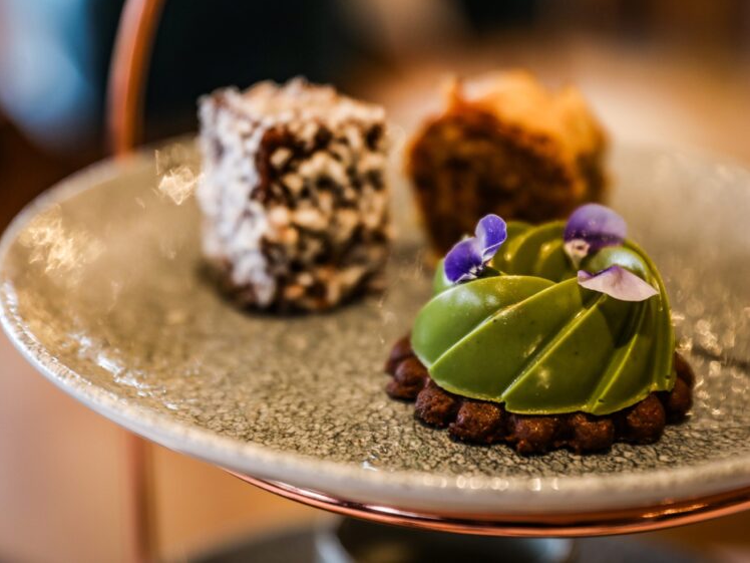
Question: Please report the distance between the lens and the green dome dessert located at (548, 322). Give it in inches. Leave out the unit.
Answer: 9.3

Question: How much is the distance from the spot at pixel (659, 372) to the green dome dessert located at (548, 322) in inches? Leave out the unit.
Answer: 0.9

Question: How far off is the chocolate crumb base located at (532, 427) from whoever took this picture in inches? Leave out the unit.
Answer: 9.2

